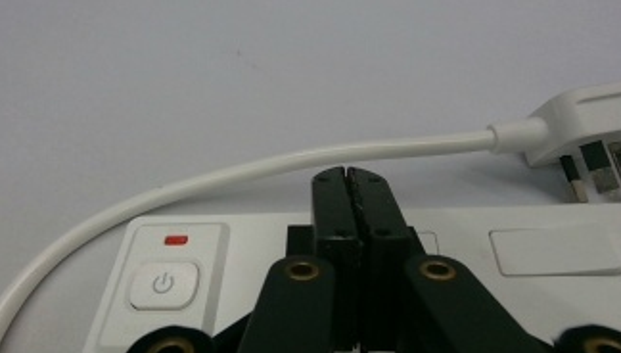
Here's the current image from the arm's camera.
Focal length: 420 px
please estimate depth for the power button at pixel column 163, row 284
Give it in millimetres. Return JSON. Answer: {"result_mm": 110}
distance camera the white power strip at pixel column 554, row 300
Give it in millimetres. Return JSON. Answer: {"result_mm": 100}
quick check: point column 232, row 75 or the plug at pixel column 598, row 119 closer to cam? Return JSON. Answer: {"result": "plug at pixel column 598, row 119"}
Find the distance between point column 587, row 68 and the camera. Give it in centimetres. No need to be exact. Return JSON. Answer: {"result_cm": 19}
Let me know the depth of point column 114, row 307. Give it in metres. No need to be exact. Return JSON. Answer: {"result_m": 0.11}
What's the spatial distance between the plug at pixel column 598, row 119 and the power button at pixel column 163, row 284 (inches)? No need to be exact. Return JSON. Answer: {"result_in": 5}
